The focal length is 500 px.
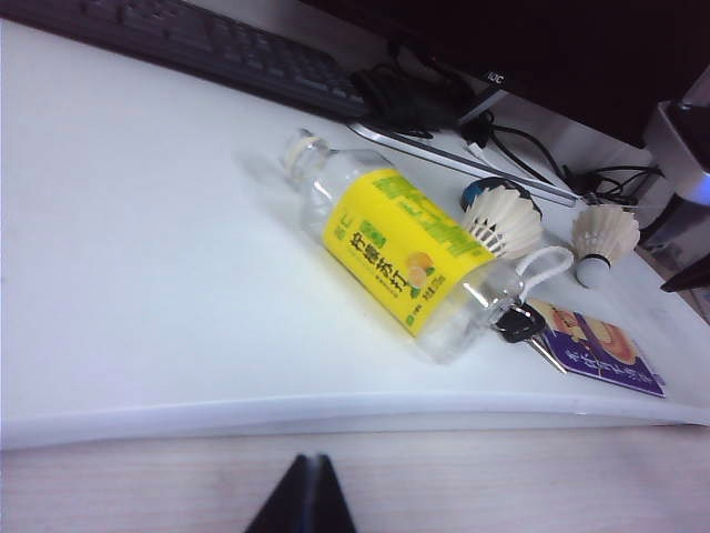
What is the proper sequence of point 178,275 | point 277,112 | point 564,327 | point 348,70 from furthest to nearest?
point 348,70 > point 277,112 > point 564,327 > point 178,275

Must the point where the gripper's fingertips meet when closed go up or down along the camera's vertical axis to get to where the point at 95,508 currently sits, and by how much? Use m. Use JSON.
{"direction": "down", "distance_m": 0.057}

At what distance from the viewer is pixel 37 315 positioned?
0.627ft

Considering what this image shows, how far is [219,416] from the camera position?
0.657 feet

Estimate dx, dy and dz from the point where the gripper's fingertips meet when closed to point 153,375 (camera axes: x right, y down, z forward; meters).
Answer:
(-0.072, 0.004, 0.099)

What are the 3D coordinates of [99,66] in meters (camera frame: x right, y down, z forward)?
(-0.187, -0.142, 0.357)

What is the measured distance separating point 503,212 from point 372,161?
112mm

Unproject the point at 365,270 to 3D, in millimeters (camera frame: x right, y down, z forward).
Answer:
(1, 1, 286)

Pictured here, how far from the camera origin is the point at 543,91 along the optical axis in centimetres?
57.4

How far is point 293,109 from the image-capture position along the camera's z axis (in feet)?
1.528

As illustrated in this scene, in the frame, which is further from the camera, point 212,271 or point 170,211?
point 170,211

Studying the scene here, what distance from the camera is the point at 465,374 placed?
0.930 ft

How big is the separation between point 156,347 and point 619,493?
329 mm

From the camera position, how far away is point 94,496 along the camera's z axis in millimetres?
203

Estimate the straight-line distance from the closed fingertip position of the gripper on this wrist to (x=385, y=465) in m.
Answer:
0.202

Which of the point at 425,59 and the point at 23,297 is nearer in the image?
the point at 23,297

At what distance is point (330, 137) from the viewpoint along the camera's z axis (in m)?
0.454

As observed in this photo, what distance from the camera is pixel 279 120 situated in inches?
16.96

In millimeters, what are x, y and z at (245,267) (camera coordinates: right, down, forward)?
(-63, 0, 267)

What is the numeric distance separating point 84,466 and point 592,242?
0.429m

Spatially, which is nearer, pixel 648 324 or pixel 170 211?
pixel 170 211

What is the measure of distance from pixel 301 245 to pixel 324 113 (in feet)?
0.728

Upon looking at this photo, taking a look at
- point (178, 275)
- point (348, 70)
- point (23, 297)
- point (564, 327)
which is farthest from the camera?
point (348, 70)

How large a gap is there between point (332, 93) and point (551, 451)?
34.8cm

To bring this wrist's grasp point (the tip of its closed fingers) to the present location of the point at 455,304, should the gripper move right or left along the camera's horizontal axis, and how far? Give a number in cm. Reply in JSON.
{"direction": "right", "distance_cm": 5.6}

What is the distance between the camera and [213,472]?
0.233m
